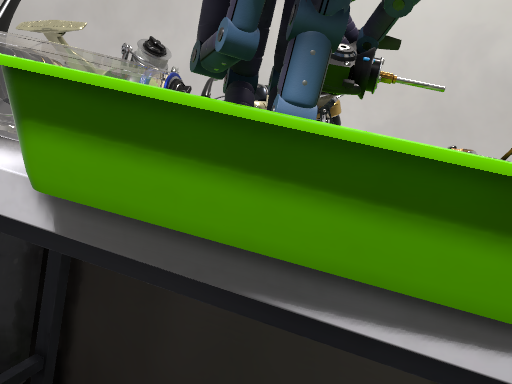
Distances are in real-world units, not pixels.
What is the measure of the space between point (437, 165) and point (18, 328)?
115.1 cm

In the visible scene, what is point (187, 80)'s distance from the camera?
3.089ft

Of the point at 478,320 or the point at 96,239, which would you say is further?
the point at 96,239

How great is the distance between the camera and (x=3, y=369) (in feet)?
3.452

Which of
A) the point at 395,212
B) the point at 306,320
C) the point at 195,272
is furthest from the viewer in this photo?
the point at 306,320

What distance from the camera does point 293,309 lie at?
19.3 centimetres

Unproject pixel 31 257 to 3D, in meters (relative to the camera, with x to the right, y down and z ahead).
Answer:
(-0.514, 0.150, 1.047)

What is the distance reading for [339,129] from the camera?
0.143 metres

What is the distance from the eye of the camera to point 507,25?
761mm

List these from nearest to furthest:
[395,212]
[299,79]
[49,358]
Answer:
1. [395,212]
2. [299,79]
3. [49,358]

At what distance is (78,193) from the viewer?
0.627 feet

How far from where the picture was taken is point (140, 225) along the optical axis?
21.1 centimetres

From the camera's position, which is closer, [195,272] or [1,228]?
[195,272]

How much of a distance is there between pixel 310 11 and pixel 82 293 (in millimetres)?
1030

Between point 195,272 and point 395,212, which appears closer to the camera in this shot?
point 395,212

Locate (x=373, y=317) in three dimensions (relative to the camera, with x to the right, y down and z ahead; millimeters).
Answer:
(47, 50, 183)

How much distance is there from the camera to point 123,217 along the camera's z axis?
213mm

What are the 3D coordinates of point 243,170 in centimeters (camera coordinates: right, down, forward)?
(-0.5, -0.8, 16.5)

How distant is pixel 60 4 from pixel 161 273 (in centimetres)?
94.2

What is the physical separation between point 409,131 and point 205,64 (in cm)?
68.8

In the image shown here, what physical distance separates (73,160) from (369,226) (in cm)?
11.9

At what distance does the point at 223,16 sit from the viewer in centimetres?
21.0

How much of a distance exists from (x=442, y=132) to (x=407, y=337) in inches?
27.62
